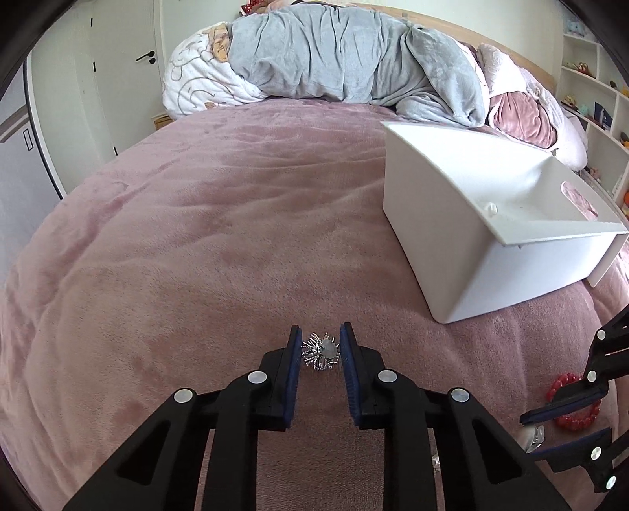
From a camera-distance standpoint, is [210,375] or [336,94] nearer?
[210,375]

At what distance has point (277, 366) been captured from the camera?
0.09 m

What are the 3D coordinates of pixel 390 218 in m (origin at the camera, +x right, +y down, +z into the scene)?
(0.074, -0.053, 0.231)

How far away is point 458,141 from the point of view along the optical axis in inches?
7.82

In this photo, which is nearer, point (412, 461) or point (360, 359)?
point (412, 461)

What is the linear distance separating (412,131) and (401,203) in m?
0.08

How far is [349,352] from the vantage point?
95 millimetres

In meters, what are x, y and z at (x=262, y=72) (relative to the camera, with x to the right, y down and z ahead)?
(-0.167, -0.611, 0.541)

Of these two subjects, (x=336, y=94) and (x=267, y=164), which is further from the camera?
(x=336, y=94)

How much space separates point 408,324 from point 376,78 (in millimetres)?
775

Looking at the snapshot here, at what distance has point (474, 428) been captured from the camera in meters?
0.05

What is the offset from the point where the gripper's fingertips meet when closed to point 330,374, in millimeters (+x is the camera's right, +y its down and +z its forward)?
(8, 27, 5)

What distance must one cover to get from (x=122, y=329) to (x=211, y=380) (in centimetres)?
9.1

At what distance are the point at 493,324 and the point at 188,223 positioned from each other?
0.991ft

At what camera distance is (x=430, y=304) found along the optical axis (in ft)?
0.54

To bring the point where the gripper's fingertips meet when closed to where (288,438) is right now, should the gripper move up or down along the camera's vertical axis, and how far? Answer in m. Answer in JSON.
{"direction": "down", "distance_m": 0.059}

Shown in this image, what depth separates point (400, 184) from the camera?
19.0 centimetres

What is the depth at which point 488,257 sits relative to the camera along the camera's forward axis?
0.10 meters

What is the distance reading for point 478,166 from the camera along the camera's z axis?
0.722 ft

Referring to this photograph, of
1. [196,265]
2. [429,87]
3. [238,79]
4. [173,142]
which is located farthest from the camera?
[238,79]

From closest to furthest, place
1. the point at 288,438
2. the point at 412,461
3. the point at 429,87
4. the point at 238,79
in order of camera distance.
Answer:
the point at 412,461 → the point at 288,438 → the point at 429,87 → the point at 238,79

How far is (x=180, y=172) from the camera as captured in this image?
0.30m

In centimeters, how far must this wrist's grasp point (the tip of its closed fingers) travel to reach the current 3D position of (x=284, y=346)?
2.9

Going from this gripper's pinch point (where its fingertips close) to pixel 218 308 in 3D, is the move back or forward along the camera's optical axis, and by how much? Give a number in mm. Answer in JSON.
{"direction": "forward", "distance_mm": 31}

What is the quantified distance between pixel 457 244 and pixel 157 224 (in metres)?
0.28

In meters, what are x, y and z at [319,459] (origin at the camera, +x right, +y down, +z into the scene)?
(0.001, 0.103, 0.103)

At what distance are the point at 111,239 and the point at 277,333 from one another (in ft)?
0.77
